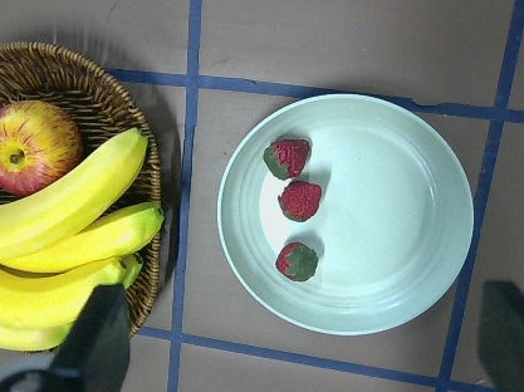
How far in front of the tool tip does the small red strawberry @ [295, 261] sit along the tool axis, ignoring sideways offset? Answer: Approximately 0.286 m.
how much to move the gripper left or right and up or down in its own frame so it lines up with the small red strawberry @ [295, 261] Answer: Right: 0.010 m and down: 0.108 m.
